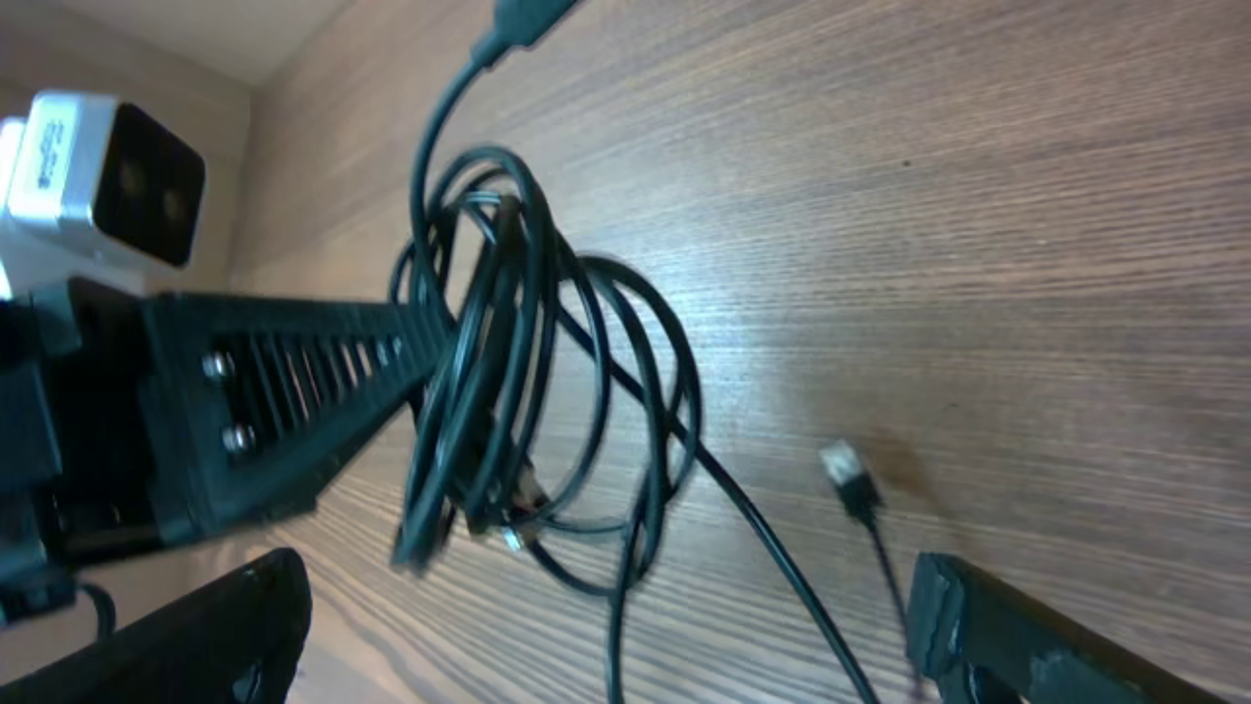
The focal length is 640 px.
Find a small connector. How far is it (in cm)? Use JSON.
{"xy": [845, 466], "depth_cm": 26.3}
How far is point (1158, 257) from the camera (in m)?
0.203
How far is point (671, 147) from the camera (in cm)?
35.1
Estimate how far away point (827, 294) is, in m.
0.278
